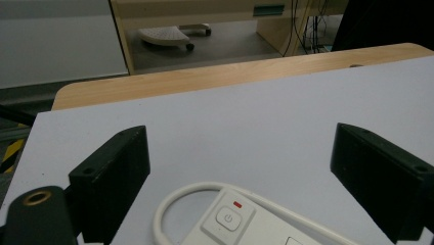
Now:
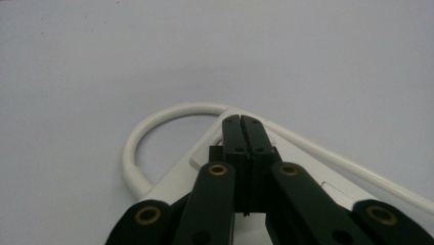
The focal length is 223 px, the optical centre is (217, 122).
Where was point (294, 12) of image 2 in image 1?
[269, 103]
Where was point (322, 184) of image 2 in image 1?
[288, 238]
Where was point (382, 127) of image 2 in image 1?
[337, 191]
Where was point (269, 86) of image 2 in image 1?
[253, 164]
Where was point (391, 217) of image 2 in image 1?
on the gripper
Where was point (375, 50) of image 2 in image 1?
[330, 130]
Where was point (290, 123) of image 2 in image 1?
[269, 192]
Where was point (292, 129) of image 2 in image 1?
[271, 197]
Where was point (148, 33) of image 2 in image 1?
[165, 127]
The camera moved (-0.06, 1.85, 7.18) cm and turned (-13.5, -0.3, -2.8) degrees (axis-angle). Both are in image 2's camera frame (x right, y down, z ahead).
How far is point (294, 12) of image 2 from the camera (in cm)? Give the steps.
Same point in image 1: (269, 103)
Lens distortion: small
With the camera's turn undone = (269, 103) rotated by (13.5, 0.3, 2.8) degrees = (275, 51)
Disparity in y = 51 - 12 = 39 px
Pixels from centre = 51 - 122 = -71 px
Depth = (focal length * move down - pixels from centre * move ahead) / disparity = (223 * 1.85 - (-71) * 7.18) / 39 = (412.55 - (-509.78)) / 39 = 922.33 / 39 = 23.6 cm
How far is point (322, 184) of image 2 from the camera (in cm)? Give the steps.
Same point in image 1: (288, 238)
Lens distortion: small
With the camera's turn undone = (288, 238) rotated by (13.5, 0.3, 2.8) degrees = (279, 181)
Disparity in x = 279 - 322 = -43 px
Pixels from centre = 279 - 217 = 62 px
Depth = (focal length * move right - pixels from centre * move ahead) / disparity = (223 * (-0.06) - 62 * 7.18) / (-43) = (-13.38 - 445.16) / (-43) = -458.54 / (-43) = 10.7 cm
